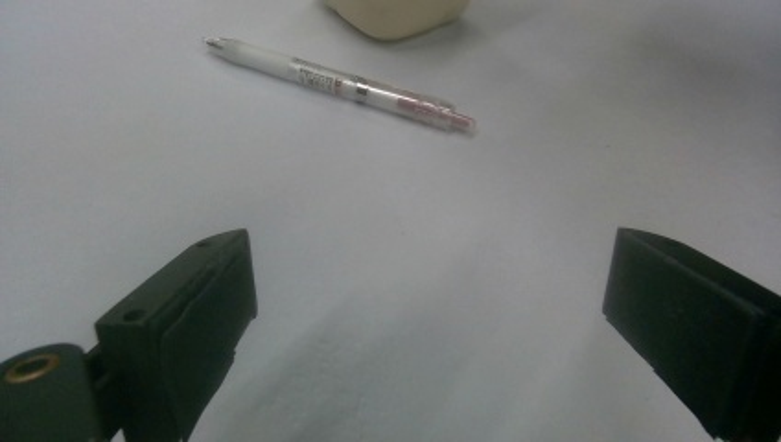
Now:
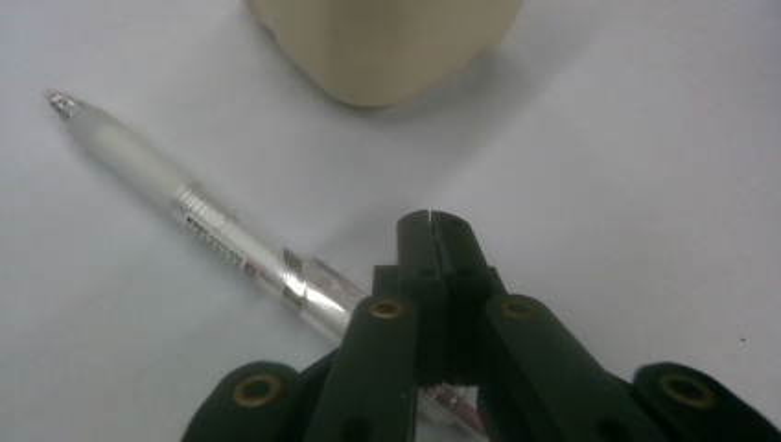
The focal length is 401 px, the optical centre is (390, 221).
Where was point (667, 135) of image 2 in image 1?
[575, 59]
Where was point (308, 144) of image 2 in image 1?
[353, 58]
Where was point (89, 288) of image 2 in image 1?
[245, 106]
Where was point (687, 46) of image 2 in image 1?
[596, 19]
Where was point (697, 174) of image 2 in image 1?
[592, 77]
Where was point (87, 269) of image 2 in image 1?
[243, 100]
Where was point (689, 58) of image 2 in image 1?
[597, 25]
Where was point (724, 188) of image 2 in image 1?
[610, 84]
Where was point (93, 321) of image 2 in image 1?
[248, 117]
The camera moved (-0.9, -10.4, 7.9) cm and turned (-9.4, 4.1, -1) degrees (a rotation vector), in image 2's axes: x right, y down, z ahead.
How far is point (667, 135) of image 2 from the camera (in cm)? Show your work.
In image 1: (575, 59)
Lens distortion: small
Corrected for the turn = (575, 59) rotated by (9.4, -4.1, 1) degrees = (558, -14)
Disparity in y = -14 − 135 = -149 px
Pixels from centre = -14 − 221 = -235 px
Depth = (focal length × move down − pixels from centre × move ahead) / disparity = (401 × (-10.4) − (-235) × 7.9) / (-149) = (-4170.4 − (-1856.5)) / (-149) = -2313.9 / (-149) = 15.5 cm
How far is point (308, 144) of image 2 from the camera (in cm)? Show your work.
In image 1: (353, 58)
Lens distortion: small
Corrected for the turn = (353, 58) rotated by (9.4, -4.1, 1) degrees = (323, -28)
Disparity in y = -28 − 144 = -172 px
Pixels from centre = -28 − 221 = -249 px
Depth = (focal length × move down − pixels from centre × move ahead) / disparity = (401 × (-10.4) − (-249) × 7.9) / (-172) = (-4170.4 − (-1967.1)) / (-172) = -2203.3 / (-172) = 12.8 cm
